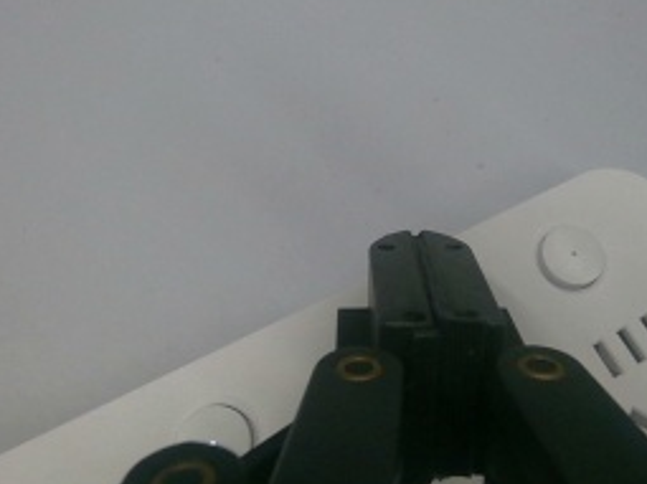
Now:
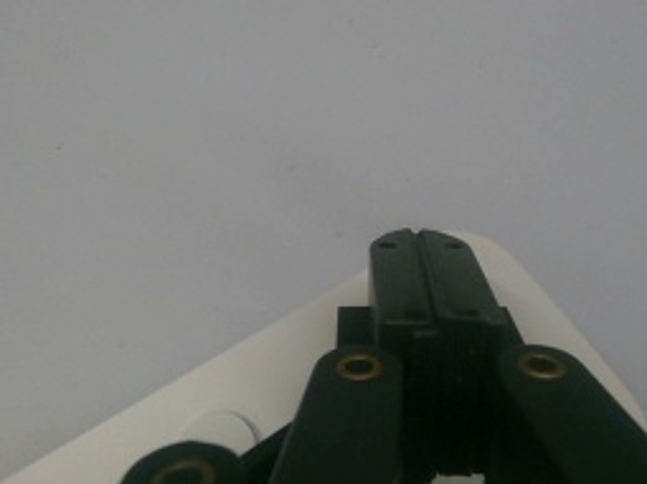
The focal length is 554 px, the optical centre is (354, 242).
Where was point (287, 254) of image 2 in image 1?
[430, 179]
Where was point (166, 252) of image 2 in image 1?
[317, 167]
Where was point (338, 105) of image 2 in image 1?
[478, 40]
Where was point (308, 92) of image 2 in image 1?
[448, 25]
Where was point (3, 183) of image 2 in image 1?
[164, 90]
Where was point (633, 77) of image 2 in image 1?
out of view
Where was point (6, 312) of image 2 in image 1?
[174, 209]
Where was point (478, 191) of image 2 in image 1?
[611, 136]
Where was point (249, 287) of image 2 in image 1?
[395, 207]
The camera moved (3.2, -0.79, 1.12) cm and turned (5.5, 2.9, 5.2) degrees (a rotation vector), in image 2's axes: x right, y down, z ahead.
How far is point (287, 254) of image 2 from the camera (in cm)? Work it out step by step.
Match in image 1: (430, 179)
Lens distortion: small
Without the rotation = (430, 179) rotated by (-5.5, -2.9, -5.2) degrees = (398, 227)
Disparity in x = 398 - 287 = 111 px
Pixels from centre = 398 - 354 = 44 px
Depth = (focal length · move right - pixels from centre · move ahead) / disparity = (554 · 3.2 - 44 · 1.12) / 111 = (1772.8 - 49.28) / 111 = 1723.52 / 111 = 15.5 cm
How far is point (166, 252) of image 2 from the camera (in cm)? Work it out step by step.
Match in image 1: (317, 167)
Lens distortion: small
Without the rotation = (317, 167) rotated by (-5.5, -2.9, -5.2) degrees = (285, 225)
Disparity in x = 285 - 166 = 119 px
Pixels from centre = 285 - 354 = -69 px
Depth = (focal length · move right - pixels from centre · move ahead) / disparity = (554 · 3.2 - (-69) · 1.12) / 119 = (1772.8 - (-77.28)) / 119 = 1850.08 / 119 = 15.5 cm
